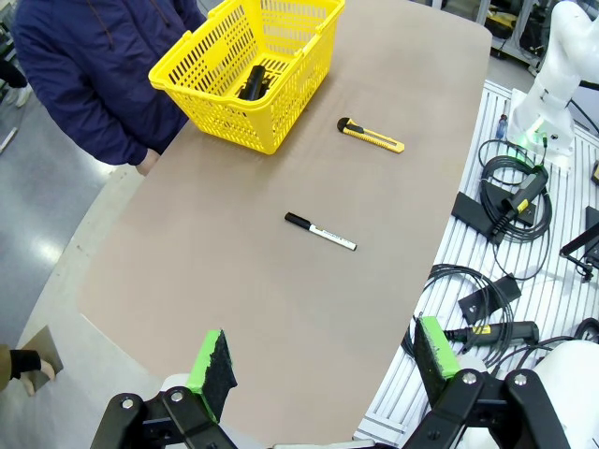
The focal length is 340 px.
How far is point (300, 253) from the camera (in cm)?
58.2
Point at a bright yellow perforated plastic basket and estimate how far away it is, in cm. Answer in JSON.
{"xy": [285, 36], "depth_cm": 71.2}
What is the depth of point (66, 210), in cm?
176.1
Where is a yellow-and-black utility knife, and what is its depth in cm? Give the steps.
Location: (348, 126)
Edges: (338, 121), (401, 151)
Size in the image = √((401 − 338)² + (151 − 121)²) = 70 px
True size ≈ 14.1 cm
Distance = focal length × true size / size in the image = 340 × 14.1 / 70 = 68.5 cm
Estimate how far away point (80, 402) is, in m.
1.295
